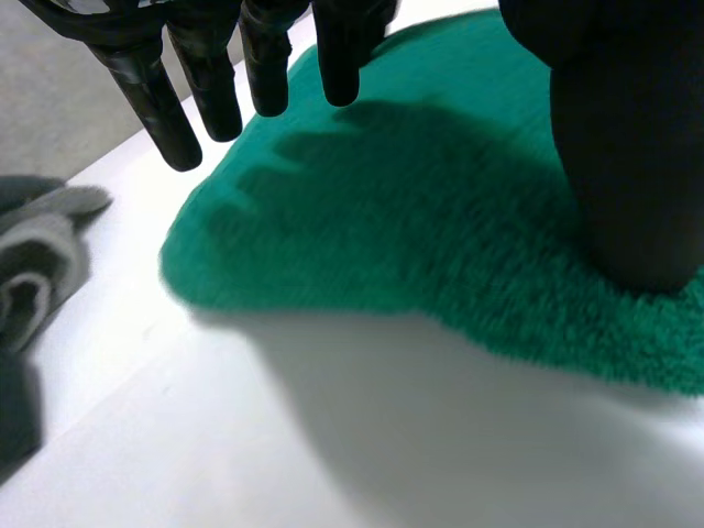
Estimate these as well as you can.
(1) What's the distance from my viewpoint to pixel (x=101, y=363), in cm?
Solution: 21.8
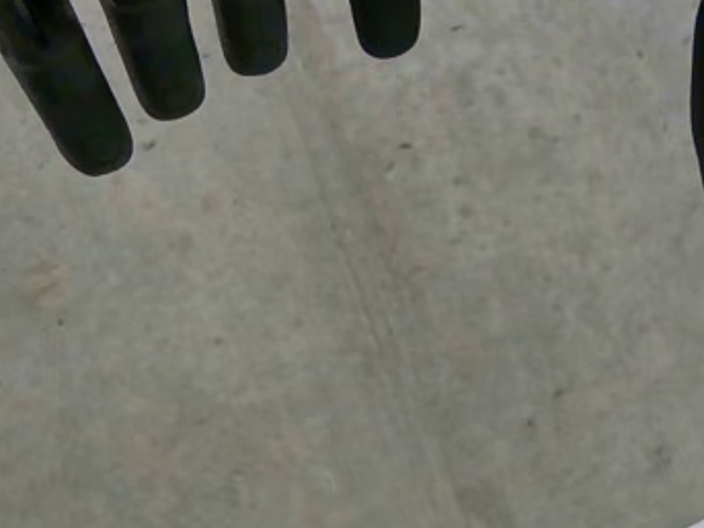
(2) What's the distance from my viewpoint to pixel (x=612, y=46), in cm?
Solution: 78.9
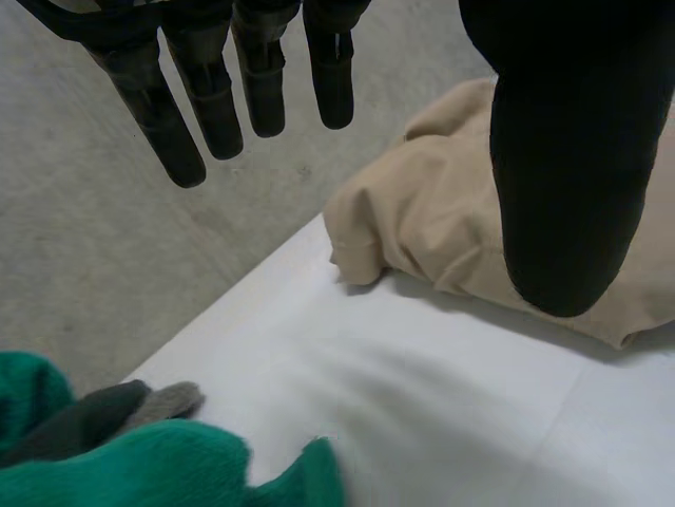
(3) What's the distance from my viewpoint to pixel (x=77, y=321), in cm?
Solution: 54.6
